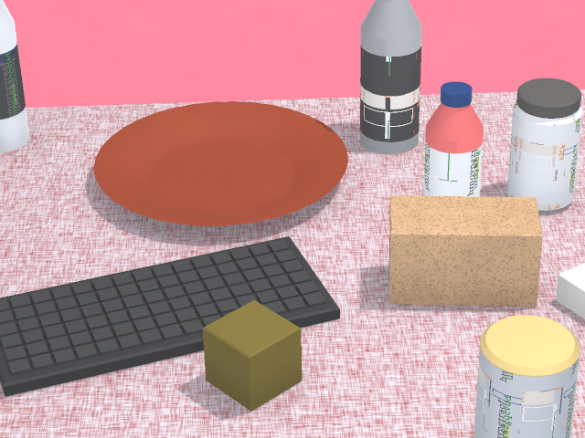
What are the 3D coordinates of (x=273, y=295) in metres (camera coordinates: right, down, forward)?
(-0.017, 0.069, 1.279)

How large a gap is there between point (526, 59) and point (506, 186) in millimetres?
307

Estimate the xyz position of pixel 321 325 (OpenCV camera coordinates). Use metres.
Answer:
(0.026, 0.095, 1.268)

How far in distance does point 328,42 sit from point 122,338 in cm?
59.9

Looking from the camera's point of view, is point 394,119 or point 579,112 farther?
point 394,119

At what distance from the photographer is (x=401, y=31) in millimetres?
1461

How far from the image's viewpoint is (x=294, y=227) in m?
1.408

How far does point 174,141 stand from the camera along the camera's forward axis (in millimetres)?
1550

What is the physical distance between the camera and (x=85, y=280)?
131.0cm

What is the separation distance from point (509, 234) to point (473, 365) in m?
0.122

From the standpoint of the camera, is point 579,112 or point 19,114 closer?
point 579,112

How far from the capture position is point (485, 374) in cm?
105.7

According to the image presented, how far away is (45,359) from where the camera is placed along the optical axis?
120.4 cm

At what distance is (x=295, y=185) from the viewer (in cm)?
146.6

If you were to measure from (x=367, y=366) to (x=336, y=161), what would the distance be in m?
0.325

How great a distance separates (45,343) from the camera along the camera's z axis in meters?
1.224

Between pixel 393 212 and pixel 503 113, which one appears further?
pixel 503 113
